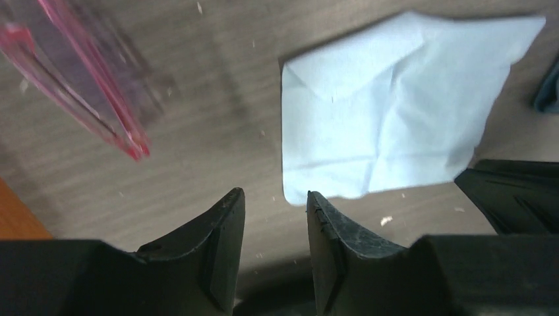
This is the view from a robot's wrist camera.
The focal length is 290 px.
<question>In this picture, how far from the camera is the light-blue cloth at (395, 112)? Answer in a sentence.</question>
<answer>The light-blue cloth at (395, 112) appears at a camera distance of 6.7 in.</answer>
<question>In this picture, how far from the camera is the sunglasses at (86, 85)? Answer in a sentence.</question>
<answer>The sunglasses at (86, 85) appears at a camera distance of 5.3 in.</answer>
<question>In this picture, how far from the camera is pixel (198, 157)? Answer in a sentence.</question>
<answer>Pixel (198, 157) appears at a camera distance of 6.6 in.</answer>
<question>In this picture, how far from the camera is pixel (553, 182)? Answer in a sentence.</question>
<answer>Pixel (553, 182) appears at a camera distance of 5.9 in.</answer>
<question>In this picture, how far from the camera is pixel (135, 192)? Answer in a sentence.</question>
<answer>Pixel (135, 192) appears at a camera distance of 6.9 in.</answer>
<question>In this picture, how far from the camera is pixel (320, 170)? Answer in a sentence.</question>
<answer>Pixel (320, 170) appears at a camera distance of 7.4 in.</answer>
